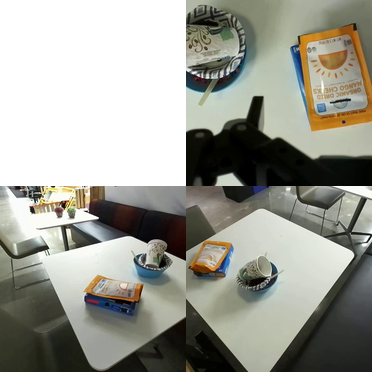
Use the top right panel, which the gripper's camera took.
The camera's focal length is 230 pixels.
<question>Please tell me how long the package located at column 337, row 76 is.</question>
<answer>It measures roughly 21.0cm.</answer>
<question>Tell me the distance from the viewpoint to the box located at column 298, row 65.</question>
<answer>I'd say 52.4cm.</answer>
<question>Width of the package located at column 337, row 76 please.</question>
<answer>13.7cm wide.</answer>
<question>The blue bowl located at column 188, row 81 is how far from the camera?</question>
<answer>Close to 50.4cm.</answer>
